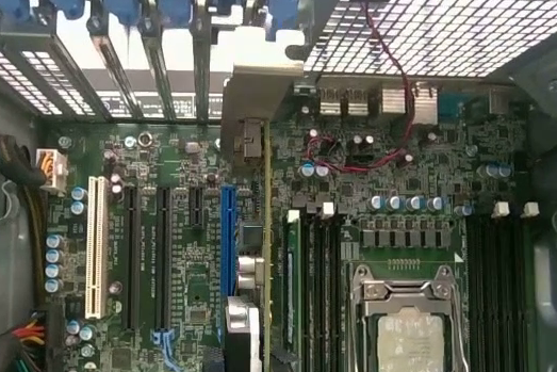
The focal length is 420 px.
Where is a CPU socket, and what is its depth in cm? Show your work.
Location: (405, 336)
Endpoints: (348, 340), (462, 342)
Apparent size = sqrt((462 - 348)^2 + (342 - 340)^2) = 114 px
Real size: about 7.7 cm
Distance from the camera = focal length * real size / apparent size = 420 * 7.7 / 114 = 28.4 cm
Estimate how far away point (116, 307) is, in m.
0.26
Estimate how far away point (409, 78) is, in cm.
24.7
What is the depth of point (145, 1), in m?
0.16
